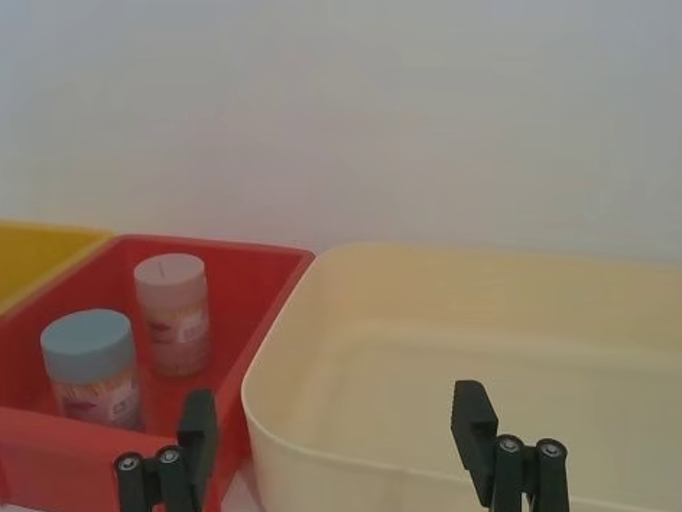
Give the depth of the cream bin located at [597, 362] relative to the camera. [cm]
45.1 centimeters

is the spot at [565, 78] behind the spot at [143, 313] depth-wise
Return a boolean.
true

If you stretched a string from the spot at [565, 78] straight to the cream bin located at [597, 362], how long would it be? [cm]
22.3 centimeters

